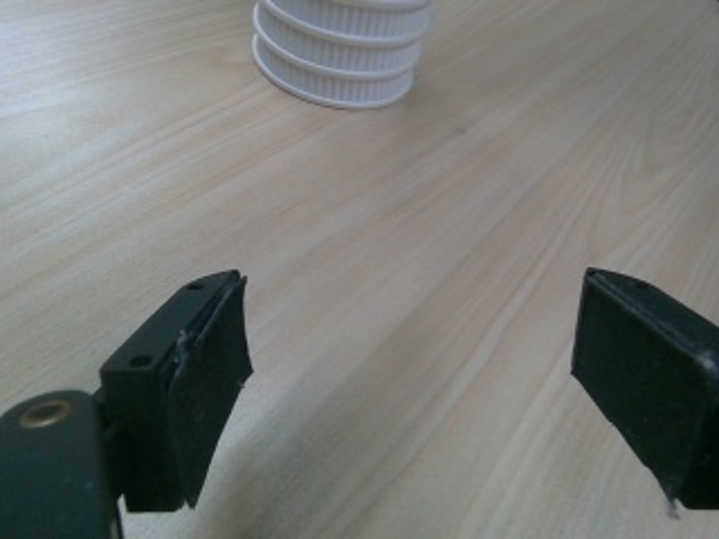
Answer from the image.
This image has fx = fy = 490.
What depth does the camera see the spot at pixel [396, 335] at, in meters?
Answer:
0.152 m
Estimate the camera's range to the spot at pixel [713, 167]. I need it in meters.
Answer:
0.253 m
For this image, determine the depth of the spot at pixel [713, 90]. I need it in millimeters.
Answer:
313 mm
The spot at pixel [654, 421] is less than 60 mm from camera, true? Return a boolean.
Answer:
False
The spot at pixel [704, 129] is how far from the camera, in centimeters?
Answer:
27.8 cm
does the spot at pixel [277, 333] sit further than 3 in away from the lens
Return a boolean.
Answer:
True
